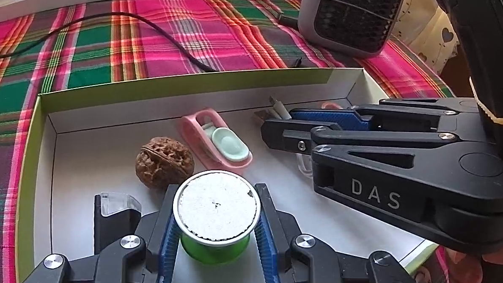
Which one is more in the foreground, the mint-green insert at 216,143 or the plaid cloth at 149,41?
The mint-green insert.
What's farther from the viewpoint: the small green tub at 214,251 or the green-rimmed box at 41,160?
The green-rimmed box.
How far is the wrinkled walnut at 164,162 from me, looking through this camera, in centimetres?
12.3cm.
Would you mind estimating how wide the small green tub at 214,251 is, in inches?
1.3in.
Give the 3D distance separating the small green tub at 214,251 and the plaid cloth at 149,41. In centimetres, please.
19.9cm.
